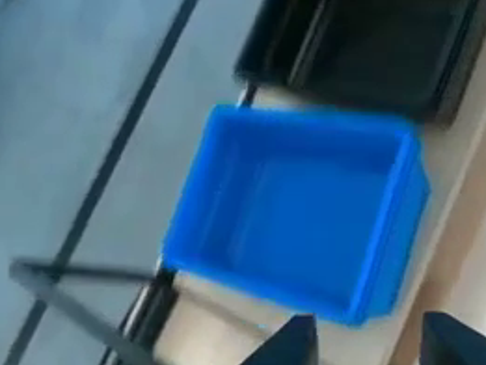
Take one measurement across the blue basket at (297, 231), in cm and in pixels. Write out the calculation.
Real size ≈ 11.8 cm
Edge pixels: (271, 302), (329, 113)
Size in the image = √((329 − 271)² + (302 − 113)²) = 198 px
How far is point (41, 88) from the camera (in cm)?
247.8
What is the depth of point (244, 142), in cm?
43.3
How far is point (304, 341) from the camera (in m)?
0.092
